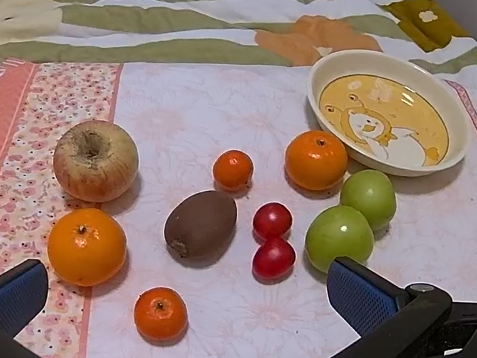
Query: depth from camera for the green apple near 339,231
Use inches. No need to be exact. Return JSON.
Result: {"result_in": 13}
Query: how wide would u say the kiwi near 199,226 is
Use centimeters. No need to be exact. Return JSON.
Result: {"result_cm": 6}
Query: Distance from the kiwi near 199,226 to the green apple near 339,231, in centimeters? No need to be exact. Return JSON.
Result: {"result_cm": 11}
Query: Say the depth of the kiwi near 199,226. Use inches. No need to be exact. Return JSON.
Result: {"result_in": 13}
